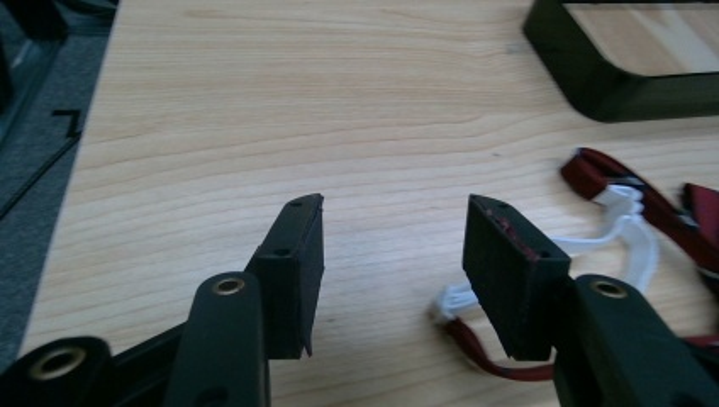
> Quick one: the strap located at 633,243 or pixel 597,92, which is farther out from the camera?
pixel 597,92
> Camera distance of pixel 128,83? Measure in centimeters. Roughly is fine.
18 cm
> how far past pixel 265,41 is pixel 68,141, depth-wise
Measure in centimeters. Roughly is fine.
77 cm
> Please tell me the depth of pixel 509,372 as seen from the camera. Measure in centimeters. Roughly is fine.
12 cm
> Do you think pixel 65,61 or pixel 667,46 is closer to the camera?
pixel 667,46
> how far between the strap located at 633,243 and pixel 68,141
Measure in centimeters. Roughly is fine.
123 cm
